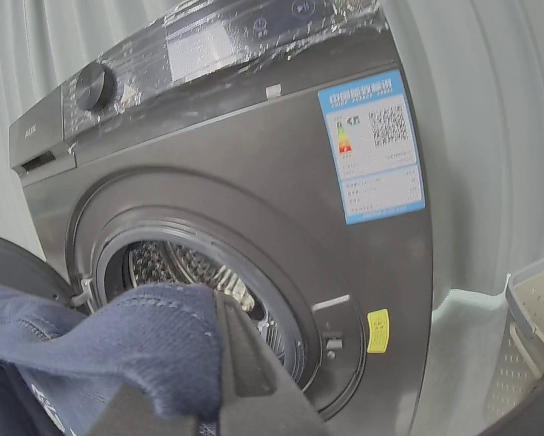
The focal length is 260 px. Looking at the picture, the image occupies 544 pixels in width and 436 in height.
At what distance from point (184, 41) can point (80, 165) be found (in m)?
0.218

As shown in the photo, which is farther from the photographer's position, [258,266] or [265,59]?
[258,266]

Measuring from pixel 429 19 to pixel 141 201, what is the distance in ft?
2.815

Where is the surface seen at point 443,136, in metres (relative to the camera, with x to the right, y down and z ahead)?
(0.507, -0.206, 0.706)

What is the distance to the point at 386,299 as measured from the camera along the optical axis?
0.252m

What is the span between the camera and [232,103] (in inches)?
8.30

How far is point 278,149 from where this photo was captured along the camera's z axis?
22.1 cm

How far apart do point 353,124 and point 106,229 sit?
32.8cm

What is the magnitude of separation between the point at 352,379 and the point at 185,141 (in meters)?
0.323

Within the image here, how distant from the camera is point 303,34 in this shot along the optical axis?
171 mm

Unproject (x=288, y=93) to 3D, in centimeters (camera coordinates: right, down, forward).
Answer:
(1.7, -9.8, 20.0)

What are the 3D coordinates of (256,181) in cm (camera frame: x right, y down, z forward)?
(-1.3, -3.2, 23.7)

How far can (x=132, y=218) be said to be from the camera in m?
0.302

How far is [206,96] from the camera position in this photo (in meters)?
0.212

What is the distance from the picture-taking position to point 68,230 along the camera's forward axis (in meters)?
0.340

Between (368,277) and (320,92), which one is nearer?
(320,92)

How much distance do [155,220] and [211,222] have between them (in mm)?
74

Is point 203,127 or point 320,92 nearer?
point 320,92

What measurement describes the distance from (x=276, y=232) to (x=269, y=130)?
3.74 inches

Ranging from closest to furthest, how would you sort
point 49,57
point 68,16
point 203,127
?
point 203,127
point 68,16
point 49,57

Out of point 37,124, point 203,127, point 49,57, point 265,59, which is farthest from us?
point 49,57

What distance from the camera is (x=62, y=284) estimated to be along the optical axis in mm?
349

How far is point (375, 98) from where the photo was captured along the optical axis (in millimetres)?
190
